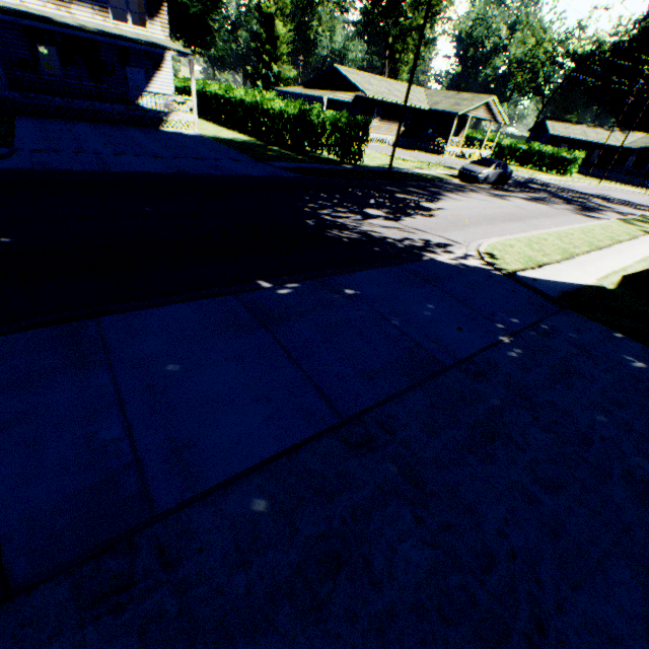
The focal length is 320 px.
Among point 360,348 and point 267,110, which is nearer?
point 360,348

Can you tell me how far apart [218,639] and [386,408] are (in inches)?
108

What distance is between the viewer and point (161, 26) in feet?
76.5

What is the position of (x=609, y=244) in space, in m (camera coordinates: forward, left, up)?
(13.42, -11.81, 3.29)

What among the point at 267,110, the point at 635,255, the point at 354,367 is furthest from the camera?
the point at 267,110

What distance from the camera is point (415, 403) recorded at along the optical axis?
438 centimetres

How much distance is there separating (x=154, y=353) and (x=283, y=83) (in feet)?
231

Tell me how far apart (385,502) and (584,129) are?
70905 millimetres

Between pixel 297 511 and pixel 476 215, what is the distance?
15224 mm

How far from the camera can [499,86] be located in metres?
77.7

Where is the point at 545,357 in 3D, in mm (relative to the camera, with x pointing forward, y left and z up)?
(5805, -3945, -590)

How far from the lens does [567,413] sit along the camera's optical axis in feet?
15.3

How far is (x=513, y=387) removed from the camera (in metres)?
4.96

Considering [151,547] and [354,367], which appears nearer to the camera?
[151,547]

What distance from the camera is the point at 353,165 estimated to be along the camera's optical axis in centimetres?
2100

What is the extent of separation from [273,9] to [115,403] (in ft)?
227

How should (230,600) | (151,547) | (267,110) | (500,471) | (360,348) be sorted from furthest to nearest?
(267,110) > (360,348) > (500,471) > (151,547) > (230,600)

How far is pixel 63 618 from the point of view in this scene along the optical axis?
86.9 inches

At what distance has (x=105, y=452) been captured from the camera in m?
3.15

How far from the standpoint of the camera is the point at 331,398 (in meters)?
4.21

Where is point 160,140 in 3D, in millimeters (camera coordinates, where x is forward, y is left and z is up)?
(18547, 9360, 10520)

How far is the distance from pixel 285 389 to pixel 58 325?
3.35 m

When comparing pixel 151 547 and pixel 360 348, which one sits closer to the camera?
pixel 151 547
